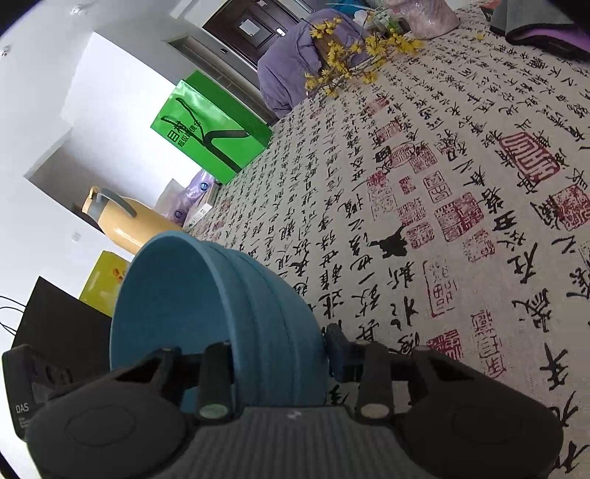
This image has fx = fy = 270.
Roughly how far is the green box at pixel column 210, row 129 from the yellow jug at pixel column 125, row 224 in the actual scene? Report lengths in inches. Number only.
13.1
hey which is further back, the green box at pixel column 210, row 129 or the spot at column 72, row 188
spot at column 72, row 188
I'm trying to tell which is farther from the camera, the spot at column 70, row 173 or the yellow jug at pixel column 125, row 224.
spot at column 70, row 173
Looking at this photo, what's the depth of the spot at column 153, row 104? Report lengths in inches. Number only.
90.7
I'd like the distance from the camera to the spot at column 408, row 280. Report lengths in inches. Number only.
7.2
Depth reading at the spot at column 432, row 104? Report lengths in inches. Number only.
9.9
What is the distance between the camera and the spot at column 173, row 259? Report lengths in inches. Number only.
6.3
